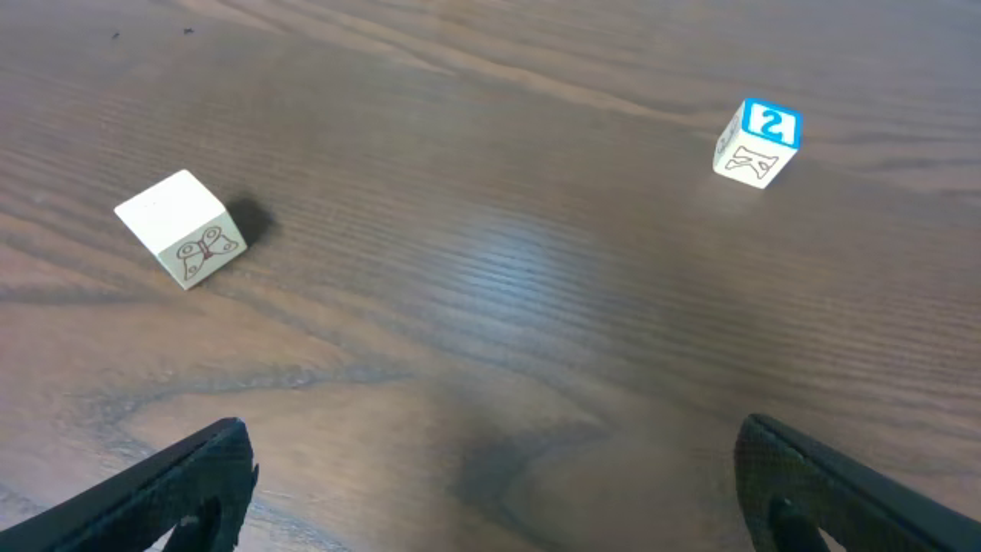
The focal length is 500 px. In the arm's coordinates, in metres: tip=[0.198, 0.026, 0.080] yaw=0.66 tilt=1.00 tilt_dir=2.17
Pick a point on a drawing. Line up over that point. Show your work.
Drawing: at (195, 252)
Going straight down, the gripper lands at: (463, 517)
Error right in the image ≈ -0.111 m
Error up in the image ≈ 0.091 m
Image right, in the arm's axes = (cos(yaw), sin(yaw)) = (cos(0.66), sin(0.66)) = (0.790, 0.613)
Image up, in the arm's axes = (-sin(yaw), cos(yaw)) = (-0.613, 0.790)
Move = error right * image right + error up * image up = -0.111 * (0.790, 0.613) + 0.091 * (-0.613, 0.790) = (-0.143, 0.004) m
Goal = tip + move = (0.198, 0.026) + (-0.143, 0.004) = (0.055, 0.030) m
Length of the move = sqrt((-0.143)^2 + 0.004^2) = 0.143 m
Lined up already (within 0.02 m)? 0.143 >= 0.02, so no
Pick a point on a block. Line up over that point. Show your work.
Block: at (178, 221)
Going straight down, the gripper lands at: (463, 517)
Error right in the image ≈ -0.114 m
Error up in the image ≈ 0.097 m
Image right, in the arm's axes = (cos(yaw), sin(yaw)) = (cos(0.66), sin(0.66)) = (0.790, 0.613)
Image up, in the arm's axes = (-sin(yaw), cos(yaw)) = (-0.613, 0.790)
Move = error right * image right + error up * image up = -0.114 * (0.790, 0.613) + 0.097 * (-0.613, 0.790) = (-0.150, 0.007) m
Goal = tip + move = (0.198, 0.026) + (-0.150, 0.007) = (0.048, 0.033) m
Length of the move = sqrt((-0.150)^2 + 0.007^2) = 0.150 m
Lined up already (within 0.02 m)? 0.150 >= 0.02, so no
